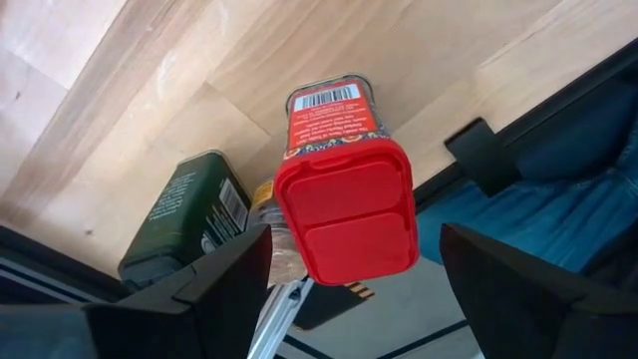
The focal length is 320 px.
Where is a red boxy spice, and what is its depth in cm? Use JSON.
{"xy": [345, 214], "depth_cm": 11.8}
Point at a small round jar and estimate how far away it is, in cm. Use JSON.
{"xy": [264, 198], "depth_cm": 18.3}
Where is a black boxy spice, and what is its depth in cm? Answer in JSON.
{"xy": [189, 229], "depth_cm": 14.4}
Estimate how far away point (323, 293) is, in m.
1.452
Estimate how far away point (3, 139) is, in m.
0.184
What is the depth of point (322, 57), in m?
0.164
